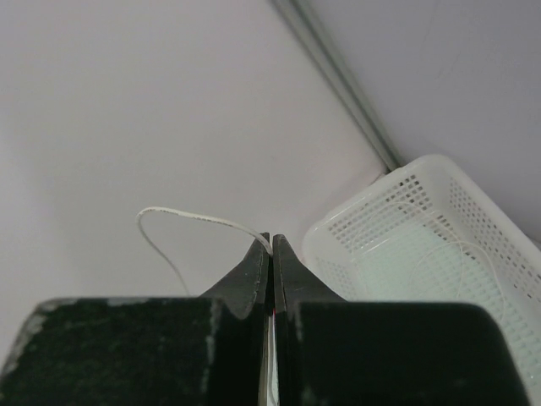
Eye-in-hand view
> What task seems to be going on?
The gripper seems to be moving a thin cord, perhaps into or out of a container.
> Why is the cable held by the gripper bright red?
The cable in the gripper isn't bright red; it's white or pale.
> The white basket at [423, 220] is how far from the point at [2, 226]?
60.2 centimeters
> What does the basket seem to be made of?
It seems to be made of plastic.
